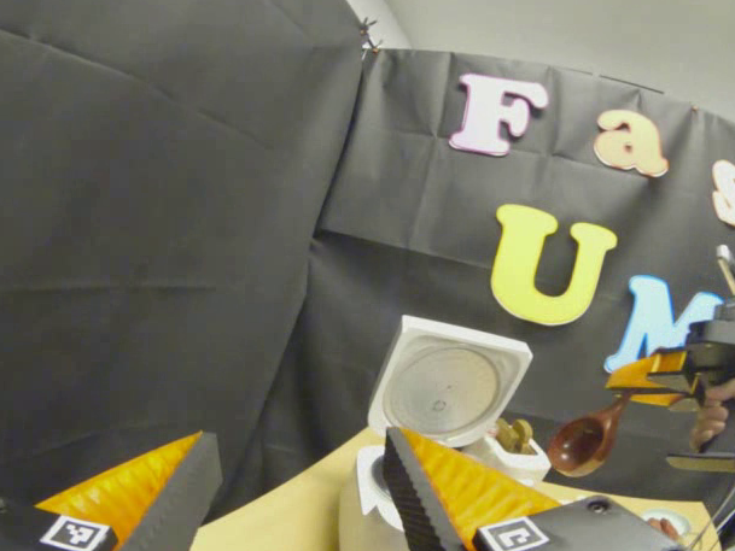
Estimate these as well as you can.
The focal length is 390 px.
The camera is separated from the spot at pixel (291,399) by 1.183 m.
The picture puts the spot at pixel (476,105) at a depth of 1.180 m.
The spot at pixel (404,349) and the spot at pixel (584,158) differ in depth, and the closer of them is the spot at pixel (404,349).
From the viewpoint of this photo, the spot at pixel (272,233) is 1.019 m away.
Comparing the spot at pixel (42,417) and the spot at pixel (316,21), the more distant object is the spot at pixel (316,21).
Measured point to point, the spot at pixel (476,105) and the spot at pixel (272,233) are 0.854 m apart.
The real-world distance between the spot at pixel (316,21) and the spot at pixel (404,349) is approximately 1.118 m.
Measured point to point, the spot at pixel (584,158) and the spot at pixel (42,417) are 1.557 m apart.
